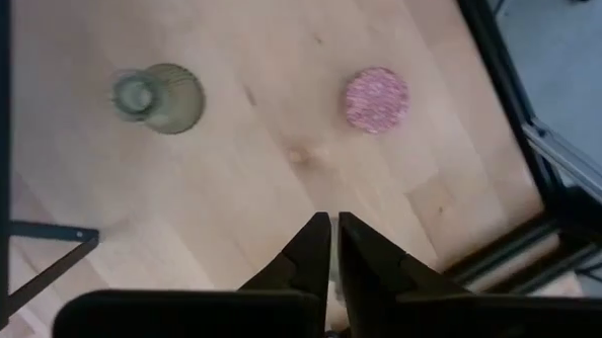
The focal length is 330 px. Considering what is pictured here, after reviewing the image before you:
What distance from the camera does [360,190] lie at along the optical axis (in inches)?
14.29

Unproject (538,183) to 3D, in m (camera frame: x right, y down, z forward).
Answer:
(0.284, 0.018, 0.389)

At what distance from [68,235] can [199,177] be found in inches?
5.84

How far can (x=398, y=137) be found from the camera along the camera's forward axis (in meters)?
0.359

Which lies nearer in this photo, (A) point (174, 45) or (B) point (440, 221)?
(A) point (174, 45)

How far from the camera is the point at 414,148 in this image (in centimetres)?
36.3

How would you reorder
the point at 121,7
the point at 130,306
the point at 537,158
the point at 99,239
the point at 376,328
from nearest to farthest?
the point at 130,306
the point at 376,328
the point at 121,7
the point at 99,239
the point at 537,158

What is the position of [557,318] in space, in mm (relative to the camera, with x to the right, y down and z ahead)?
(28, 16, 35)

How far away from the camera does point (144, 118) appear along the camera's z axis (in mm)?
246

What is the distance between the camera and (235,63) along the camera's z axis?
32.7cm

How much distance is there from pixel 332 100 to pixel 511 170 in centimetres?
23.0

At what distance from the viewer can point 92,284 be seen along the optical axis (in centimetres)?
34.9

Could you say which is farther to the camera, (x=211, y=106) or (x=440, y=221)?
(x=440, y=221)

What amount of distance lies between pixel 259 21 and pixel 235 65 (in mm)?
49

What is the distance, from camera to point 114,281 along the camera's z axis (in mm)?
351

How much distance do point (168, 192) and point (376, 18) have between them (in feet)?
0.927

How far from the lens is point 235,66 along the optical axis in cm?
32.8

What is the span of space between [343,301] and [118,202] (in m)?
0.269

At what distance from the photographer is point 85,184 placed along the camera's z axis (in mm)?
332

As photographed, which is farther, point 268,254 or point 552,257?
point 552,257

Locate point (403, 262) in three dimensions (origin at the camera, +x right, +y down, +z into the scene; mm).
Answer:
(22, 20, 70)

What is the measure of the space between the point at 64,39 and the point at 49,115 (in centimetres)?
7.4

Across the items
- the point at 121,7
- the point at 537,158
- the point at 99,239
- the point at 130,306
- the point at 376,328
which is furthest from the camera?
the point at 537,158
